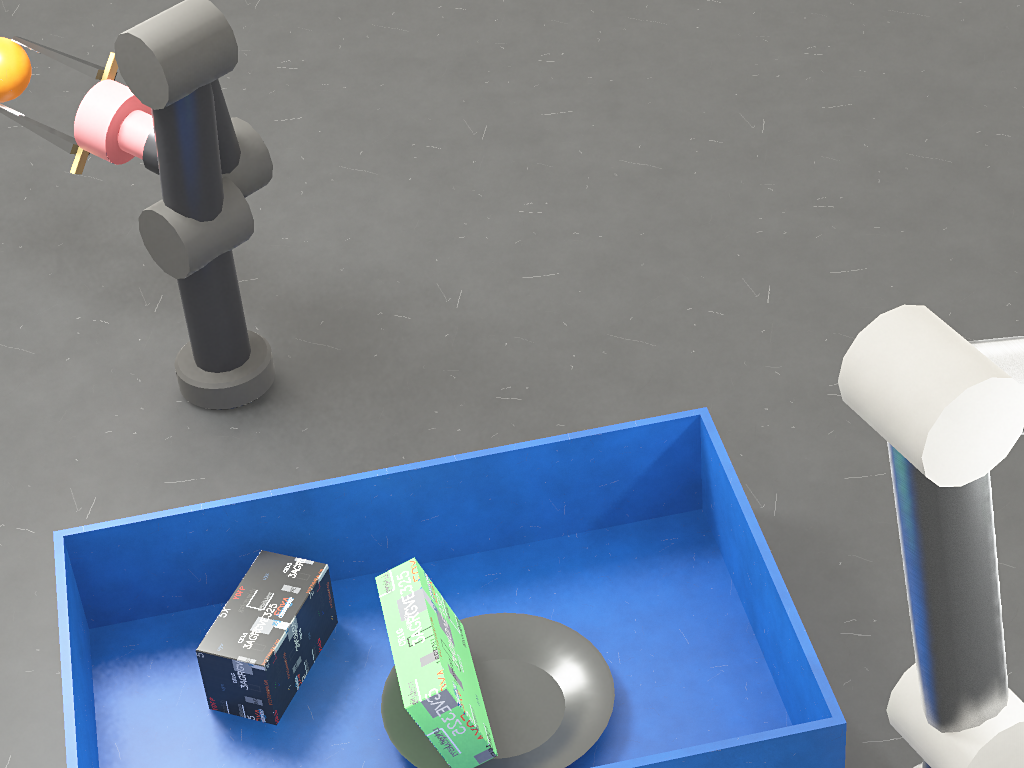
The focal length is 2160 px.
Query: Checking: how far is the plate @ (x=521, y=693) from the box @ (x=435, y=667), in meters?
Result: 0.15 meters
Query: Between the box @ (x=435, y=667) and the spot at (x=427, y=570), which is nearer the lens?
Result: The box @ (x=435, y=667)
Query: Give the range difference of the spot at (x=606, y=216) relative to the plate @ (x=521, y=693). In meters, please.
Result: 0.57 meters
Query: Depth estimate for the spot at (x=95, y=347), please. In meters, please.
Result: 2.32 meters
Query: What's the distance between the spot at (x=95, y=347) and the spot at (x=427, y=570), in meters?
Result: 0.53 meters
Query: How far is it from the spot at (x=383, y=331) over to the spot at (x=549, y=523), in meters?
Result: 0.38 meters
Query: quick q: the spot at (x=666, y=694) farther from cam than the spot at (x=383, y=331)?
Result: No
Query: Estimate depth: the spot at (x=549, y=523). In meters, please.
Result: 2.02 meters
